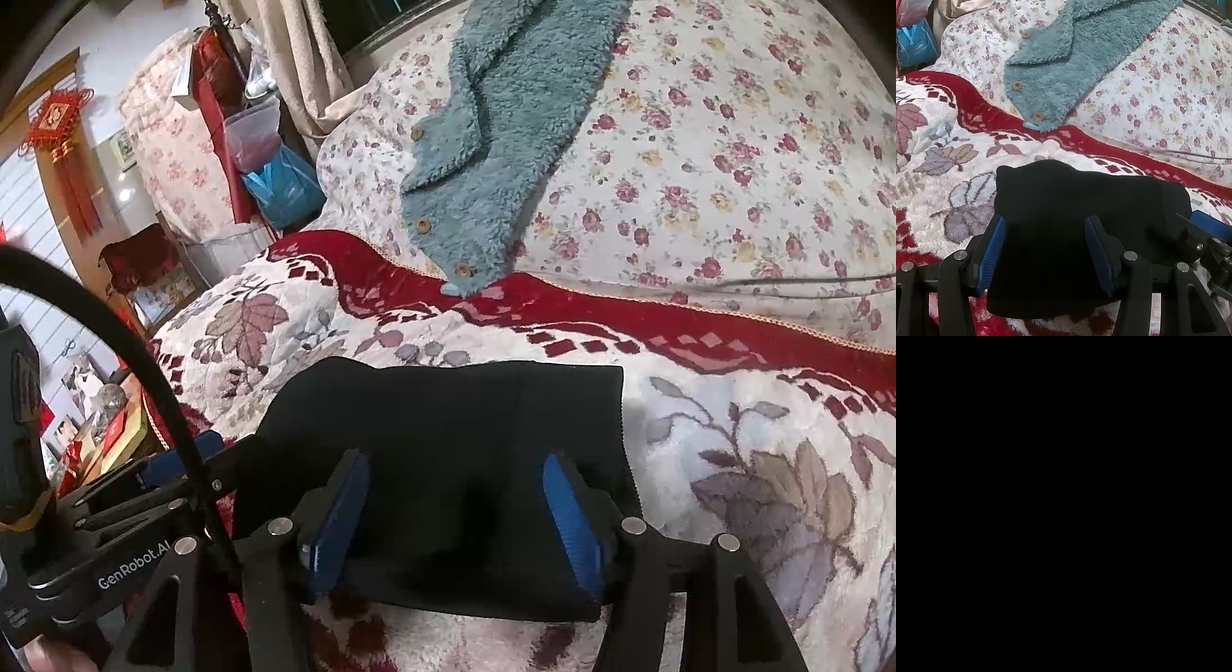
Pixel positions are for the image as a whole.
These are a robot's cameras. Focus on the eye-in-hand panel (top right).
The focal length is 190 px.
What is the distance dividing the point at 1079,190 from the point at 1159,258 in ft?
0.363

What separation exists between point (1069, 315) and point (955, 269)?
5.76 inches

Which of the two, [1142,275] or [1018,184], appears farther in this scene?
[1018,184]

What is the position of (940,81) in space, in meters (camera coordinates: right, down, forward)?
(-0.352, -0.262, 0.418)

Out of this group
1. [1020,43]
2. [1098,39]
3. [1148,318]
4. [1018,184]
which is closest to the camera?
[1148,318]

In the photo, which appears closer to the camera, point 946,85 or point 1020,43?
point 946,85

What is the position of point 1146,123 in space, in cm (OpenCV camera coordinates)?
(22.3, -12.0, 46.1)

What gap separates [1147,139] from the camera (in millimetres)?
469

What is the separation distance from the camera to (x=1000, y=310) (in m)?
0.112

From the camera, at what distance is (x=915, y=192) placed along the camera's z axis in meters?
0.221

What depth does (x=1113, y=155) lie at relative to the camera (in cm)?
42.7

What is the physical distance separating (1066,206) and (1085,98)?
38.9 cm

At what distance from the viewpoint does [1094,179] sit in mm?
198

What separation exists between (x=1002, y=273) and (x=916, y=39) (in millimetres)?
980

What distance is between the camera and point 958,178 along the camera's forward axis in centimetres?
26.3

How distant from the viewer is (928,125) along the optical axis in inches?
13.25

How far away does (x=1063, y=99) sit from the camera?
45.6cm
